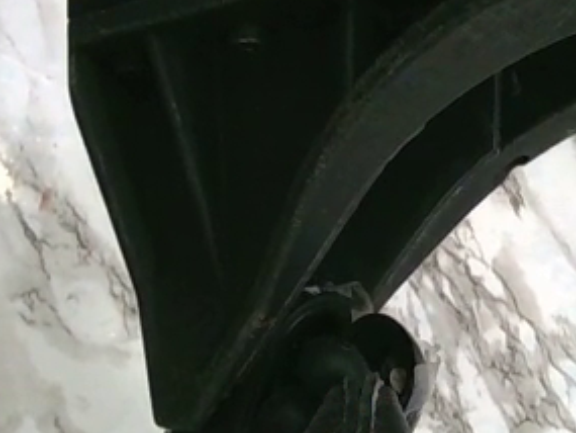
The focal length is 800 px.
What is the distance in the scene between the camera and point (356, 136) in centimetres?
12.2

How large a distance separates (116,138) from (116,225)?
0.057 ft

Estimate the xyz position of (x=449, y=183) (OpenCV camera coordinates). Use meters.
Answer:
(0.032, -0.007, 0.156)

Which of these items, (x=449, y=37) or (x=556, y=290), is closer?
(x=449, y=37)

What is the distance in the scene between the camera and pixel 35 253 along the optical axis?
1.305 feet

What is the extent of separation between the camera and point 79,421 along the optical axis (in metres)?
0.381

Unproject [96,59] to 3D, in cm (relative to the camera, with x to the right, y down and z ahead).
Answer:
(-3.4, -2.8, 15.4)

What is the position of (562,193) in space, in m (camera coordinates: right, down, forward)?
(0.194, -0.017, 0.545)

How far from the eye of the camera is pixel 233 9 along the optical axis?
0.430 feet

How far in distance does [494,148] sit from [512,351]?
0.368 metres

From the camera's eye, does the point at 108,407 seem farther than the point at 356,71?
Yes

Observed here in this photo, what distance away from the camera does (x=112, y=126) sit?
159mm

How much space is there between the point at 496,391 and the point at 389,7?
0.399m

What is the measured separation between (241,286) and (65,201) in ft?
0.917

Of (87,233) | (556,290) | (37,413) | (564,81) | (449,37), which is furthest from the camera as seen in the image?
(556,290)

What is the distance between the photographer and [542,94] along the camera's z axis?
0.145m

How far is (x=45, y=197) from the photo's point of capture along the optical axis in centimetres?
40.8

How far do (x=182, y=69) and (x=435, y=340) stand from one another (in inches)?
13.93

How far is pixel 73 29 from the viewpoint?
0.504 ft

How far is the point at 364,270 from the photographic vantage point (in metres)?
0.168

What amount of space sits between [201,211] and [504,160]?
0.196 feet

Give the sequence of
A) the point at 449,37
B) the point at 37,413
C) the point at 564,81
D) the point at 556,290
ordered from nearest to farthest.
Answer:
the point at 449,37, the point at 564,81, the point at 37,413, the point at 556,290

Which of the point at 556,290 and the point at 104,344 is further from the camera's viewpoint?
the point at 556,290
